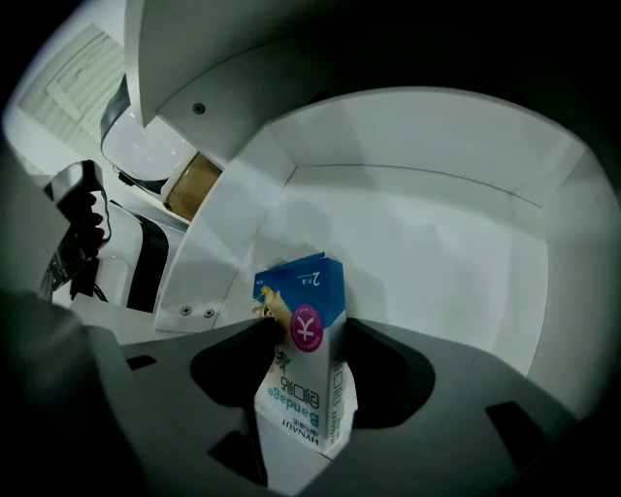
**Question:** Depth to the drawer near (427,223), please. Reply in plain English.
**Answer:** It's about 10.3cm away.

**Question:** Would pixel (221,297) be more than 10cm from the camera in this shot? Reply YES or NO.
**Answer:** YES

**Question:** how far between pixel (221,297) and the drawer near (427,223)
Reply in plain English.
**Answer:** Approximately 24.8cm.

